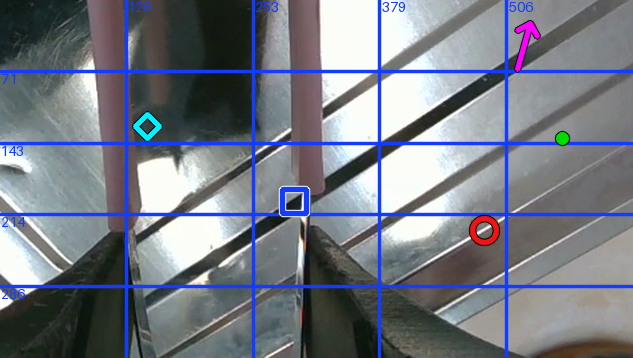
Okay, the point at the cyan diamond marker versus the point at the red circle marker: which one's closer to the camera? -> the point at the cyan diamond marker
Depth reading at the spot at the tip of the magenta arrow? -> about 173 mm
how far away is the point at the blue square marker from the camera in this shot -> about 187 mm
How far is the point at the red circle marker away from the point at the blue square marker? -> about 65 mm
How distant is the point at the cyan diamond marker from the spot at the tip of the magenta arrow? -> about 115 mm
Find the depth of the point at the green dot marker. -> about 192 mm
